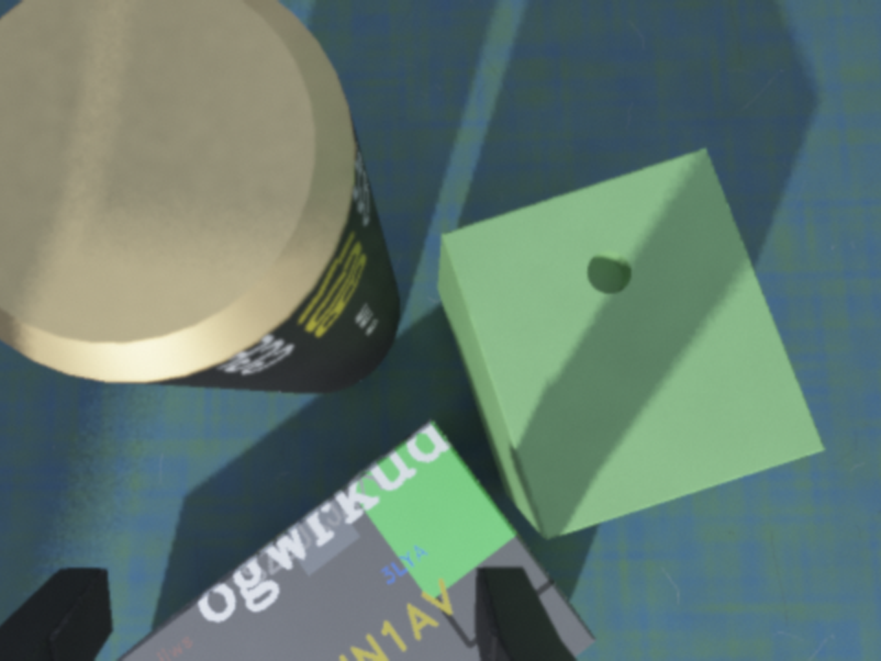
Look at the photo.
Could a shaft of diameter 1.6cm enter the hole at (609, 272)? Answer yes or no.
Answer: no
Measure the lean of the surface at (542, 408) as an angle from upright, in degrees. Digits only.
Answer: 90
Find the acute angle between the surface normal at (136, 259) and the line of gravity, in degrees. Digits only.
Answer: 0
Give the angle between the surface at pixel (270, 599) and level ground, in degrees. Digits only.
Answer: 0
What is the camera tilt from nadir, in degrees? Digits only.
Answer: 6
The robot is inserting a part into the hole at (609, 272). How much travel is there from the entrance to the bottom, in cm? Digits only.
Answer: 0.6
